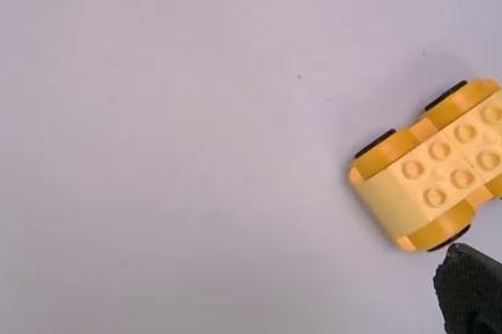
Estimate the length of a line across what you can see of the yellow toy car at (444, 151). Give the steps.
Real size ~ 5.0 cm
Edge pixels: (421, 118), (482, 204)
Size in pixels = sqrt((482 - 421)**2 + (204 - 118)**2) = 105 px
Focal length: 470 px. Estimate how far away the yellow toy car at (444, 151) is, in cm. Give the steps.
Depth = focal length * real size / size in pixels = 470 * 5.0 / 105 = 22.4 cm
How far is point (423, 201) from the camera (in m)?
0.223
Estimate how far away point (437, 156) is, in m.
0.223
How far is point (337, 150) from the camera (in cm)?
26.9
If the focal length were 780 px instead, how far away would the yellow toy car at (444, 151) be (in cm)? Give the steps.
Depth = focal length * real size / size in pixels = 780 * 5.0 / 105 = 37.1 cm
